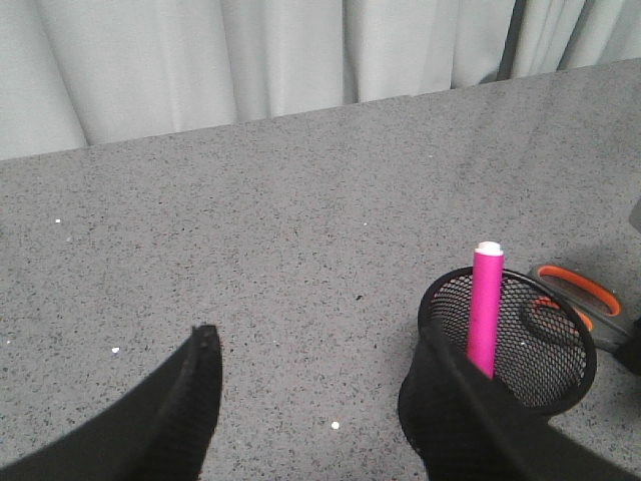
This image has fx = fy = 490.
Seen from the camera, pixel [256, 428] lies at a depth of 309 mm.
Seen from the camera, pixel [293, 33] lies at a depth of 510 mm.
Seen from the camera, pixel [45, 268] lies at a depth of 389 mm.
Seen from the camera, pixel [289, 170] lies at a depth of 498 mm.
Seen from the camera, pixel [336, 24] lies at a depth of 531 mm.
